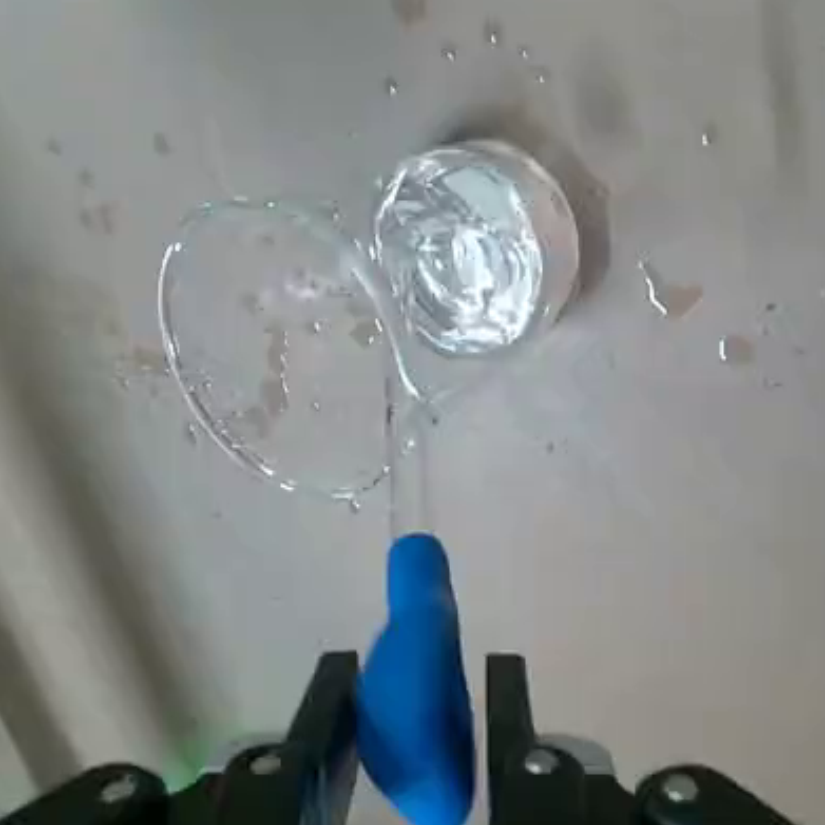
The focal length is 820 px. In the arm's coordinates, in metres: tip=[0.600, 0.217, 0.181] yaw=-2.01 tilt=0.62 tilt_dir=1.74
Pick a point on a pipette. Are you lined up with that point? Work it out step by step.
Pipette: at (416, 667)
Spot straight below the gripper: (701, 366)
Gap right in the picture ≈ 0.005 m (as if seen from straight overhead; perspective puts the point's pixel left of the landing spot)
Gap up in the picture ≈ 0.017 m (as if seen from straight overhead; perspective puts the point's pixel below the landing spot)
Picture right, in the arm's axes = (cos(yaw), sin(yaw)) = (cos(-2.01), sin(-2.01)) = (-0.425, -0.905)
Picture up, in the arm's axes = (-sin(yaw), cos(yaw)) = (0.905, -0.425)
Move = gap right × picture right + gap up × picture up = 0.005 × (-0.425, -0.905) + 0.017 × (0.905, -0.425) = (0.013, -0.012) m
Goal = tip + move = (0.600, 0.217) + (0.013, -0.012) = (0.613, 0.205) m
Distance to move = √(0.013² + (-0.012)²) = 0.018 m
Lined up (within 0.02 m)? 0.018 < 0.02, so yes
